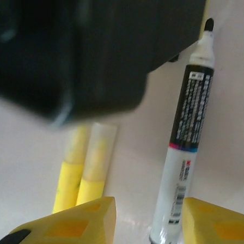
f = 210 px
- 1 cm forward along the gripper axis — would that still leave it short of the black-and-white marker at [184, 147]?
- yes
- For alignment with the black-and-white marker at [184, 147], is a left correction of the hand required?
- no
